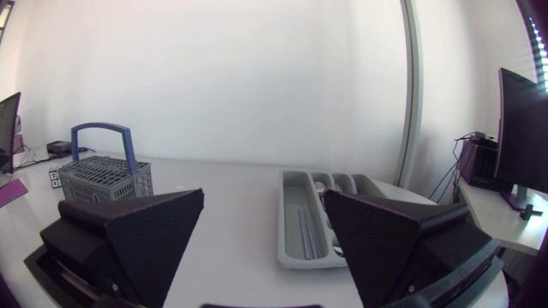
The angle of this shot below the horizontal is 15 deg.
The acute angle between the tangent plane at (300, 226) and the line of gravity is 88 deg.
